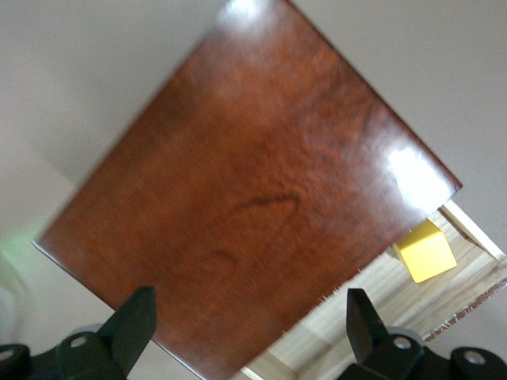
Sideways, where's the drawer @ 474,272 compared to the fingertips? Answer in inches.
Best guess: 9 inches to the right.
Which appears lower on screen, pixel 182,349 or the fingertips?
Pixel 182,349 is lower in the picture.
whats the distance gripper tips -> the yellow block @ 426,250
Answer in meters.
Distance is 0.26 meters.
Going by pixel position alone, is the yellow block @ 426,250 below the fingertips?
No.
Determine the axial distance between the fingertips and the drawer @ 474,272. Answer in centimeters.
Approx. 20 centimeters.
